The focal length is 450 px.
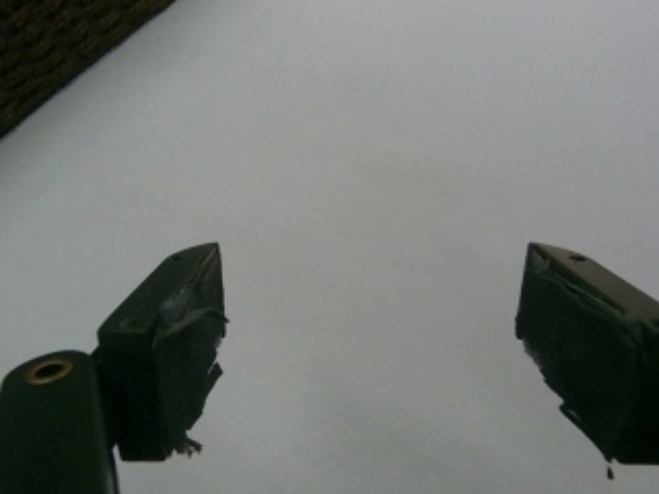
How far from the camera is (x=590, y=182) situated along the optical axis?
216 millimetres

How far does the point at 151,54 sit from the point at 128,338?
334 mm

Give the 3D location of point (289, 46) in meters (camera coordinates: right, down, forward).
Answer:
(-0.028, -0.143, 0.318)

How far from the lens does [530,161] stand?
0.229 m

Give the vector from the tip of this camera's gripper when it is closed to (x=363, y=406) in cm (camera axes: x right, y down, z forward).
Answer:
(0.4, 5.7, 6.5)

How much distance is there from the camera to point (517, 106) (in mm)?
251

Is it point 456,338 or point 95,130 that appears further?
point 95,130

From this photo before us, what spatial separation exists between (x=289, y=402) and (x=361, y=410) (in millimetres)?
30

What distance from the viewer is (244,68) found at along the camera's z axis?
312 mm

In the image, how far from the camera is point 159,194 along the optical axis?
25.9cm

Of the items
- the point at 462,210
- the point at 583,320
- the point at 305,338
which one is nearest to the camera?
the point at 583,320

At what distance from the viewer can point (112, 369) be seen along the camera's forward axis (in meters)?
0.069

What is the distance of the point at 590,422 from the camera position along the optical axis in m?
0.075

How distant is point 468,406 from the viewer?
0.171 meters

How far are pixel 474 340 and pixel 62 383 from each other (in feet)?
0.513

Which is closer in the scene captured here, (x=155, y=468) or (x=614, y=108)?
(x=155, y=468)

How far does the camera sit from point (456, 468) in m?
0.161

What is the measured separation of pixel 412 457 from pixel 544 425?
50mm

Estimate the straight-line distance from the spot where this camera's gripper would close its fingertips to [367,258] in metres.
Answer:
0.102

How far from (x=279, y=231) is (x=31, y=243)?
0.145 meters

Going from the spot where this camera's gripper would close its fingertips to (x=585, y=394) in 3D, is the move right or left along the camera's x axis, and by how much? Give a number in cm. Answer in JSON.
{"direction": "right", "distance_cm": 3.4}

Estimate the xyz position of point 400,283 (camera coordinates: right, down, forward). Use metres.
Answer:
(0.032, 0.016, 0.204)

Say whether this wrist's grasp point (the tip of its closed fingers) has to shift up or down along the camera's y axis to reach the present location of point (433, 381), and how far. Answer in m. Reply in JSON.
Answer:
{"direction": "down", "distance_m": 0.047}

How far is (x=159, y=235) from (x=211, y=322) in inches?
6.58

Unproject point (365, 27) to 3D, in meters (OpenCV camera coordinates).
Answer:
(0.026, -0.156, 0.316)

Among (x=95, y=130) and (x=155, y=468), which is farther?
(x=95, y=130)

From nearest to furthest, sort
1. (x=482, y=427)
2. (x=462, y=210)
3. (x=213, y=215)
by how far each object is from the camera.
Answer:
(x=482, y=427)
(x=462, y=210)
(x=213, y=215)
